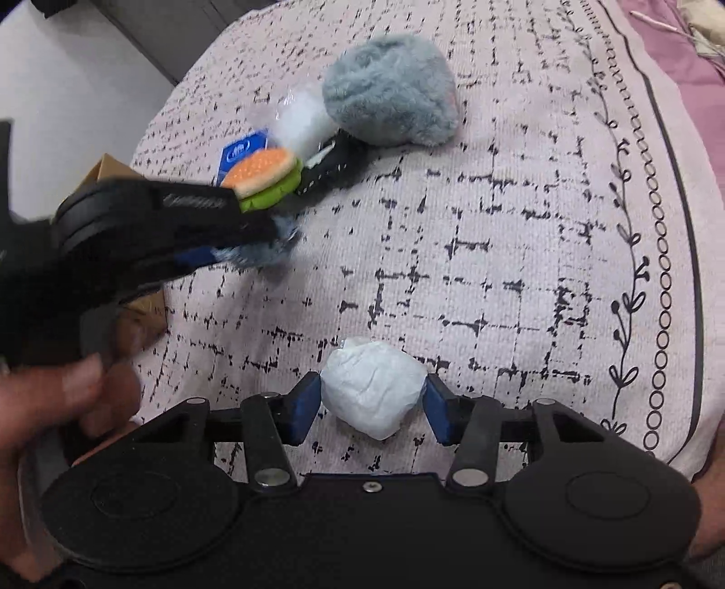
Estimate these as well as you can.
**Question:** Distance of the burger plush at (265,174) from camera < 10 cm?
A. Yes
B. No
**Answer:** B. No

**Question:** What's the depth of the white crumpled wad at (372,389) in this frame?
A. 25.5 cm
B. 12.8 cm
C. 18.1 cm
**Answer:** B. 12.8 cm

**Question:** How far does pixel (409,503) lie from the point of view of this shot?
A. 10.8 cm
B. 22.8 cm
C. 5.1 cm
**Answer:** C. 5.1 cm

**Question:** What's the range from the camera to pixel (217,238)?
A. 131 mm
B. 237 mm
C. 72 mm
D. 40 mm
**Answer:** A. 131 mm

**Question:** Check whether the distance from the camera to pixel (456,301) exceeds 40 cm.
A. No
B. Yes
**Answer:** A. No

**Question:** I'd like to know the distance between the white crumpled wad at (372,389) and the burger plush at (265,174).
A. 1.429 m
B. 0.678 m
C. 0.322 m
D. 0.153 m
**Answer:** D. 0.153 m

